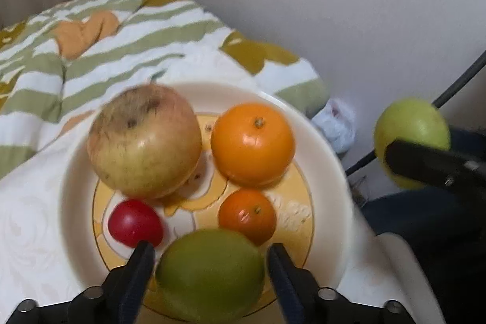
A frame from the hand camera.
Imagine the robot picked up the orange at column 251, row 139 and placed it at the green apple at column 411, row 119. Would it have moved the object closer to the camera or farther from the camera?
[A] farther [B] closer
B
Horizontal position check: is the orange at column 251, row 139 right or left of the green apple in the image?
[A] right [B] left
B
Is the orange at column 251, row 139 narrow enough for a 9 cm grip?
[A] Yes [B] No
A
